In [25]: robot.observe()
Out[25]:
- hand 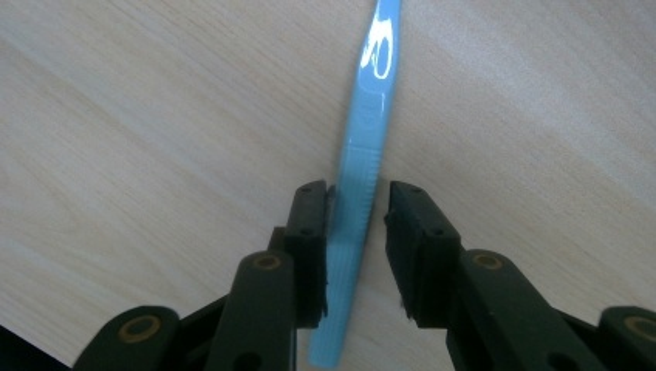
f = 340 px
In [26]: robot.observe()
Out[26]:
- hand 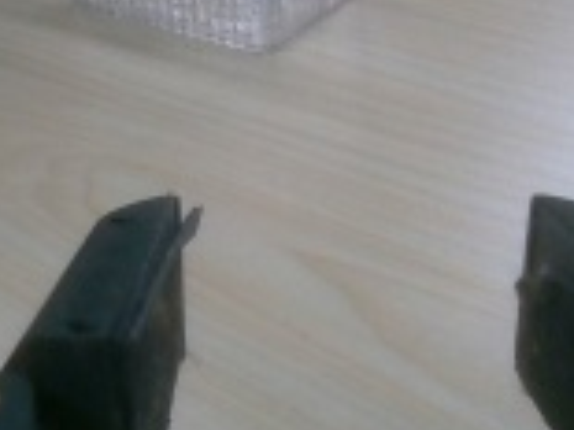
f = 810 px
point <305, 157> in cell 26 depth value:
0.245 m
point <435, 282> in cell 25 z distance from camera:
0.070 m
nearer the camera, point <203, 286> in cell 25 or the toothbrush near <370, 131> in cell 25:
The toothbrush near <370, 131> in cell 25
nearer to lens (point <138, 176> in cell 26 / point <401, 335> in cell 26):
Point <401, 335> in cell 26
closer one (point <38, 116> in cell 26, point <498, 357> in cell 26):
Point <498, 357> in cell 26
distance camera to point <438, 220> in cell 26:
0.220 m
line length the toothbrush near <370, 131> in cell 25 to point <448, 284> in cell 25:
0.043 m
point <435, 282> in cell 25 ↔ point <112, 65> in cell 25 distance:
0.123 m
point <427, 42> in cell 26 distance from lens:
0.308 m
